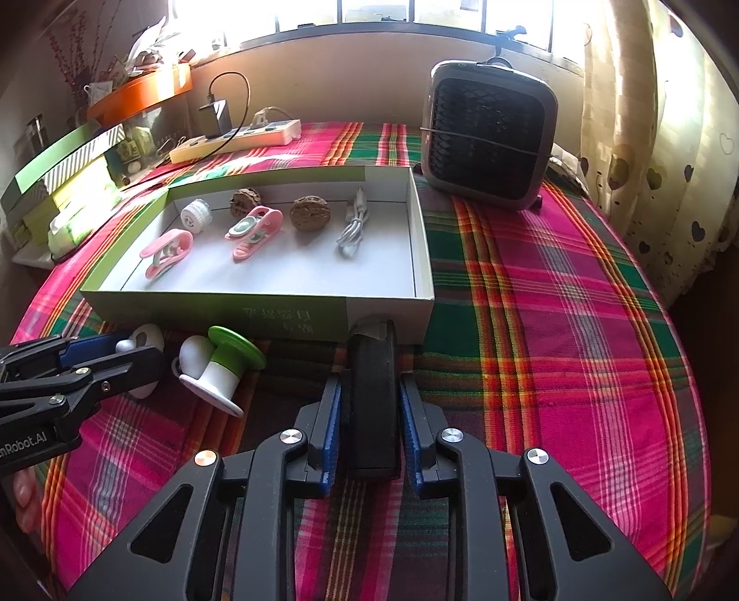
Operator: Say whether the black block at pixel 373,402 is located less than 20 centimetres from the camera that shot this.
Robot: Yes
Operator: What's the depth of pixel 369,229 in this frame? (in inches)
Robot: 8.2
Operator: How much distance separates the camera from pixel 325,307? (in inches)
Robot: 4.8
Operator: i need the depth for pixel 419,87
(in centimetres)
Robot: 41.8
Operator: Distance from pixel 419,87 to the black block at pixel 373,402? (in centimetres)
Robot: 57.0
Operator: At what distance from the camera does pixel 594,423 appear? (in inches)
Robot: 4.3
